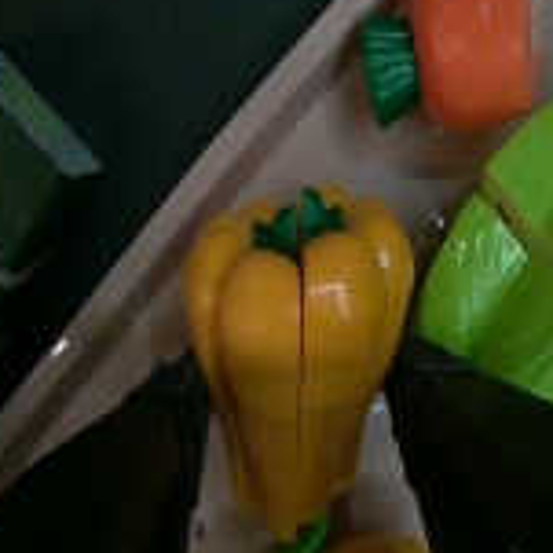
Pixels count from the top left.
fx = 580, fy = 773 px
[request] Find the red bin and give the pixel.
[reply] I can't tell, because I don't see any red bin.
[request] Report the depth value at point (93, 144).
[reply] 0.145 m
